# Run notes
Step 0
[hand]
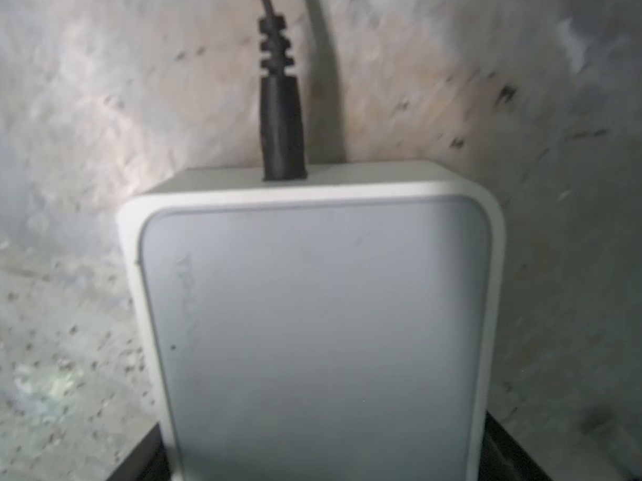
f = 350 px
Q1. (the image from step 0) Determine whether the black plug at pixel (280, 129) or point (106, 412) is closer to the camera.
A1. The black plug at pixel (280, 129)

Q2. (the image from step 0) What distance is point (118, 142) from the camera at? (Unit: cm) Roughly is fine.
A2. 8 cm

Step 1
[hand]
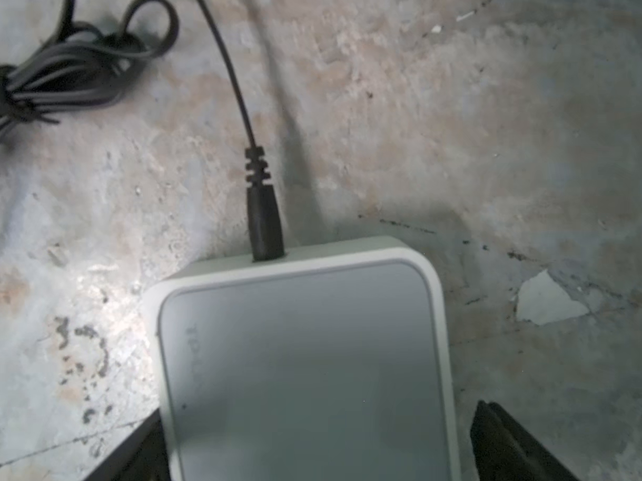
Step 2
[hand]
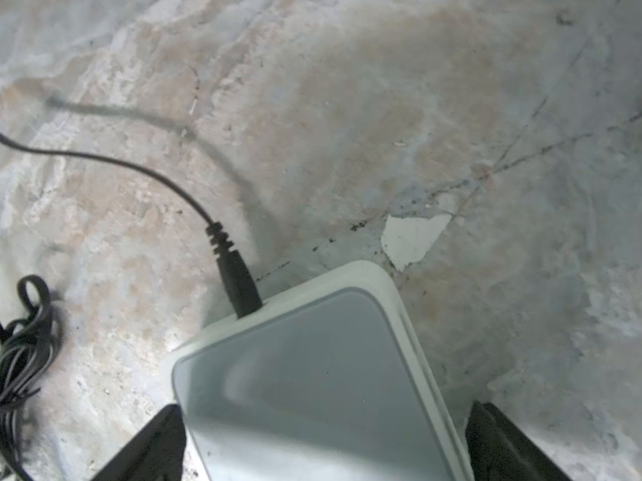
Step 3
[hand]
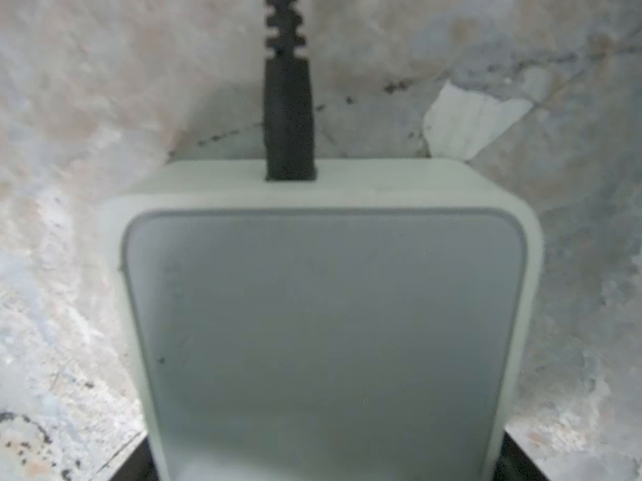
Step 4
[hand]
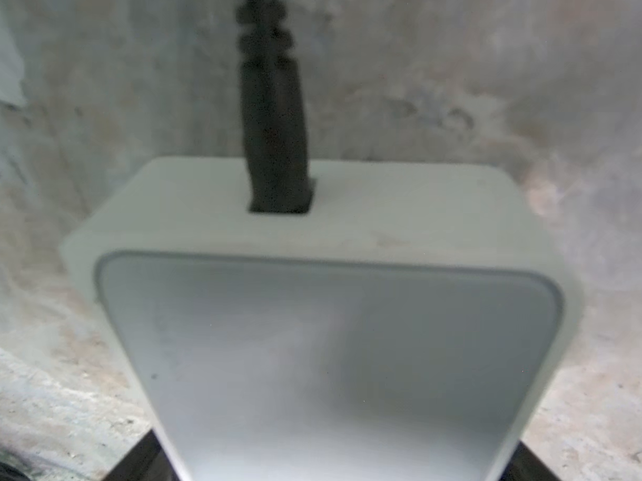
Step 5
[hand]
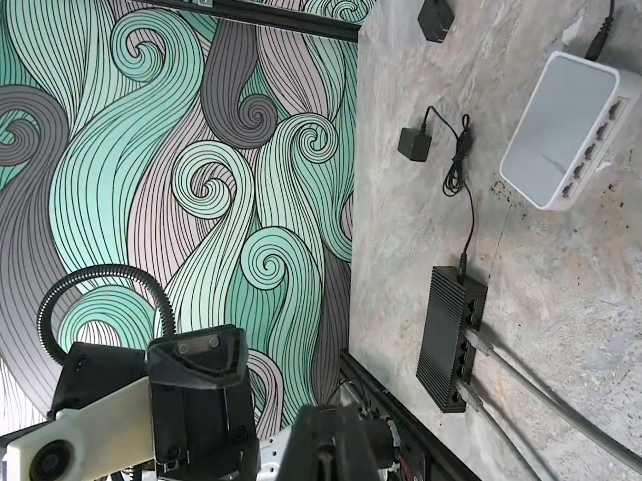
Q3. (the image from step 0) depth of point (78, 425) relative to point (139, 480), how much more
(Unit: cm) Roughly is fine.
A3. 3 cm

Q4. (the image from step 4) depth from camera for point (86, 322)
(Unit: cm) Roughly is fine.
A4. 9 cm

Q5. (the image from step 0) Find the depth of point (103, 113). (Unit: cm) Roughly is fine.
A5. 8 cm

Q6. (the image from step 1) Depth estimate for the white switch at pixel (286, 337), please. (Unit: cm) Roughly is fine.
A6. 8 cm

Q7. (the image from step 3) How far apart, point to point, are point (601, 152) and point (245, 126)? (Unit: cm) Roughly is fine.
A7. 7 cm

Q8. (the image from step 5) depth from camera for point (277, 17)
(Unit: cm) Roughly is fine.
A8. 82 cm

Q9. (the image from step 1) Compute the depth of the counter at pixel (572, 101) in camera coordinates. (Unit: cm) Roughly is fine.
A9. 10 cm

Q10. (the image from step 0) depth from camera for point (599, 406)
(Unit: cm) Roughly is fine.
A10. 11 cm

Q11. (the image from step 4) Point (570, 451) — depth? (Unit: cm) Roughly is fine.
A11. 11 cm

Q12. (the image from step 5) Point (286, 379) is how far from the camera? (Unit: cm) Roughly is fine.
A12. 85 cm

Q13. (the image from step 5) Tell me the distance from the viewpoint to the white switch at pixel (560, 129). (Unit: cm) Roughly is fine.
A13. 27 cm

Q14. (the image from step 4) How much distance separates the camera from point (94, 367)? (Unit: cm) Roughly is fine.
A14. 11 cm

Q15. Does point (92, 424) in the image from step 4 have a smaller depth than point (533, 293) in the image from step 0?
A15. No

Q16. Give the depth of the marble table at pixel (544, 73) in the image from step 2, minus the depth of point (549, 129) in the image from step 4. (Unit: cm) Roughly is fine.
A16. 4 cm

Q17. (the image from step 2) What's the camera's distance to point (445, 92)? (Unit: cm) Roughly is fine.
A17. 10 cm

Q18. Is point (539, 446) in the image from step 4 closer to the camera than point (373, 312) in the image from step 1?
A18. No

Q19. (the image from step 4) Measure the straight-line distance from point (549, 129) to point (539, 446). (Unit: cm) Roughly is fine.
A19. 9 cm

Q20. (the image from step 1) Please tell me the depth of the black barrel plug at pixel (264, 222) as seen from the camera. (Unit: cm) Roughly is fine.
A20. 9 cm

